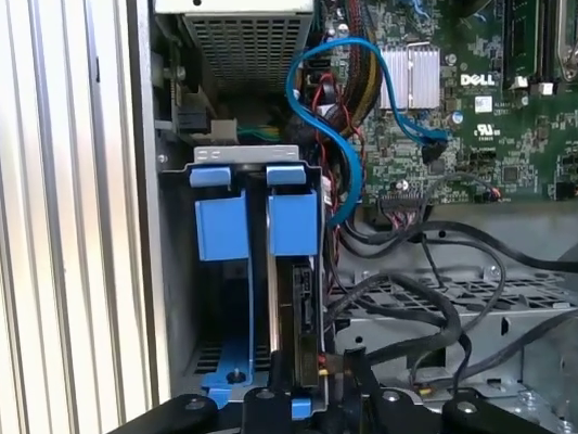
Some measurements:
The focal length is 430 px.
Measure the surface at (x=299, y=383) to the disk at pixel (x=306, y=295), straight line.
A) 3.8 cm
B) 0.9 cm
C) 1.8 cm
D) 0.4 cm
A
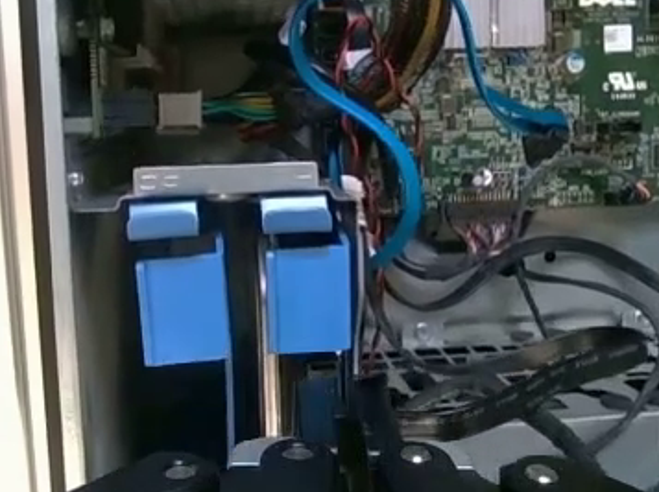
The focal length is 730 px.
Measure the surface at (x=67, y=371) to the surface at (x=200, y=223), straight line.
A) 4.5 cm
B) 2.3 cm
A
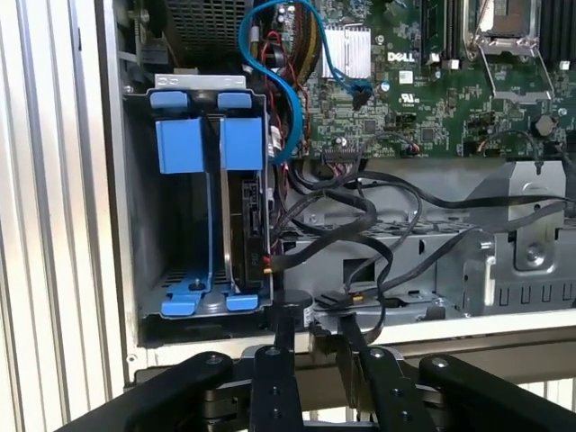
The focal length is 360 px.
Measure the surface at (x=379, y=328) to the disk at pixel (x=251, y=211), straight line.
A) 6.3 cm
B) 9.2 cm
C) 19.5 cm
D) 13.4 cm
B
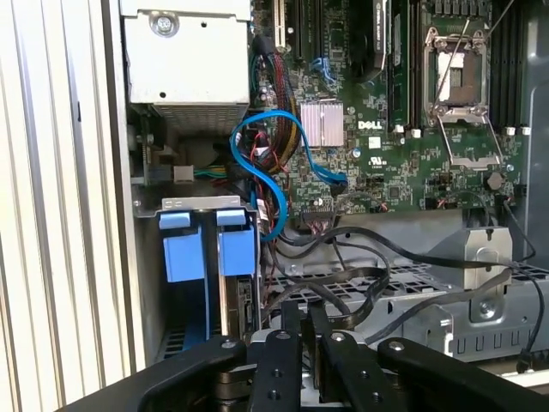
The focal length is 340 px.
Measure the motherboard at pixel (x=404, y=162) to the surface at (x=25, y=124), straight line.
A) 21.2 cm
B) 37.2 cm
B
